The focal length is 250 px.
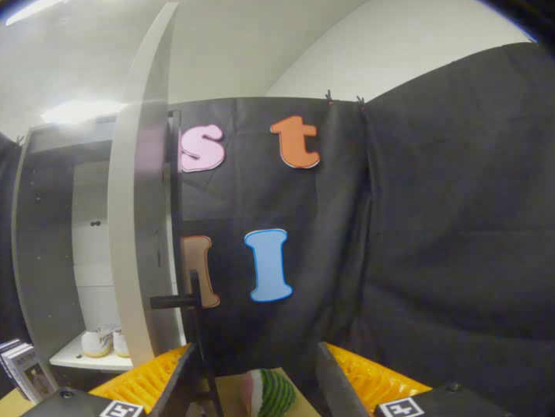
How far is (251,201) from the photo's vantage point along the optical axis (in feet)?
2.993

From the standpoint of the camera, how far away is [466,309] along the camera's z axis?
0.506 meters

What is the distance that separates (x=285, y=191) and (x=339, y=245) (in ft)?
0.980

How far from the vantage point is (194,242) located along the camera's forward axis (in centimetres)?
87.1

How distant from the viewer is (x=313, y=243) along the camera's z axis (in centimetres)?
90.7

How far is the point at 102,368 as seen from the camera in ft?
1.051

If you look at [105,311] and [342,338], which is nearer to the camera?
[105,311]

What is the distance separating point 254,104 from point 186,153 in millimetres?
367

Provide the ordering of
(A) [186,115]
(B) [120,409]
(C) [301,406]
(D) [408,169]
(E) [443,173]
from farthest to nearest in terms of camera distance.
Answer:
(A) [186,115] → (D) [408,169] → (E) [443,173] → (C) [301,406] → (B) [120,409]

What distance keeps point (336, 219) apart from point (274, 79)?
6.040ft

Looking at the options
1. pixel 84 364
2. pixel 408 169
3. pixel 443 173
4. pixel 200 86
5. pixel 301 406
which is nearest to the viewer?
pixel 84 364

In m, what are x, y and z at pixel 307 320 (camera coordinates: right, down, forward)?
(0.118, 0.472, 0.857)

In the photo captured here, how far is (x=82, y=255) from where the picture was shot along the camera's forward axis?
587 millimetres

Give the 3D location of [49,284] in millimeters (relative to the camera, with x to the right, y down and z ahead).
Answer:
(-552, 182, 404)

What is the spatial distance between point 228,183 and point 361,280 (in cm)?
65.1

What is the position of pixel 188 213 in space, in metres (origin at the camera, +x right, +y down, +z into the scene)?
(-0.319, 0.013, 0.884)

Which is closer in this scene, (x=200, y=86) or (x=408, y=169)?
(x=408, y=169)

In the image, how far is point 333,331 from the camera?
865mm

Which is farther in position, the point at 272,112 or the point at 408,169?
the point at 272,112

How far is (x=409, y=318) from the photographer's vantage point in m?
0.675

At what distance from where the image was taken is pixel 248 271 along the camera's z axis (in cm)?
87.4

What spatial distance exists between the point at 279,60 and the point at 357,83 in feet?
3.350

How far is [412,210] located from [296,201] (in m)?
0.410
